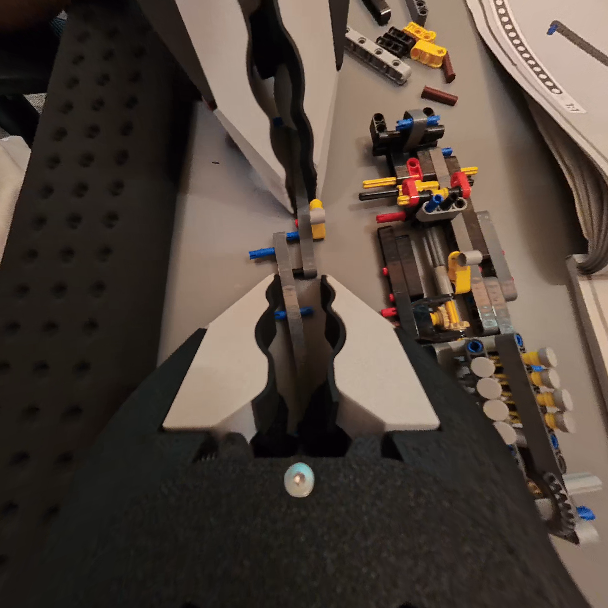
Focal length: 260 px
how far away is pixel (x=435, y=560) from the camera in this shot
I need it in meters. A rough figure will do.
Around 0.04 meters
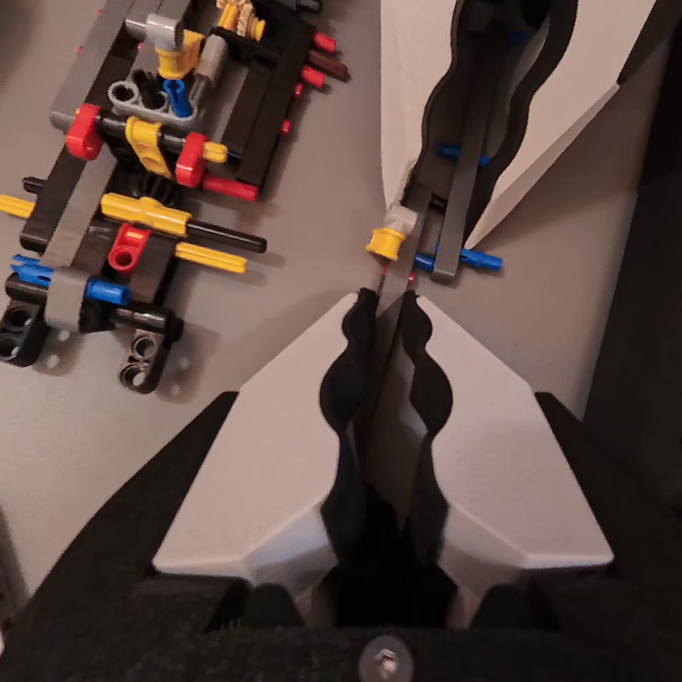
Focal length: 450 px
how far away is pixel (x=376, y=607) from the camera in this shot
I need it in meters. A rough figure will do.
Around 0.13 meters
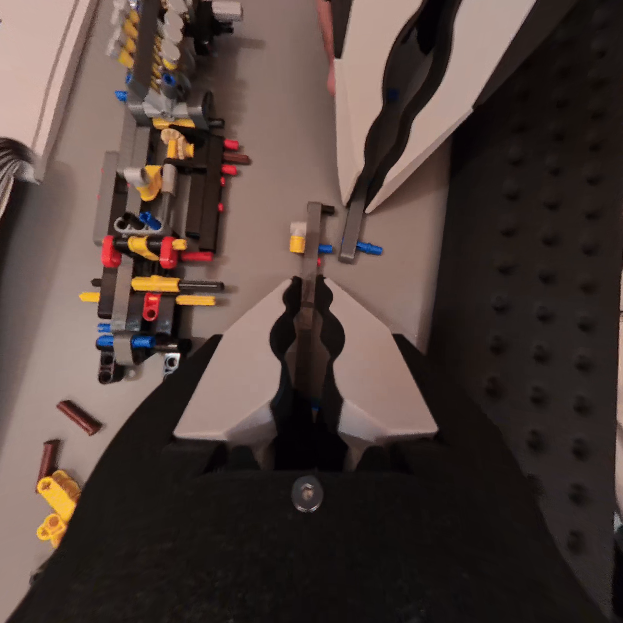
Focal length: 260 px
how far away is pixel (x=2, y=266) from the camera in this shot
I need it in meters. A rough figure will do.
Around 0.14 meters
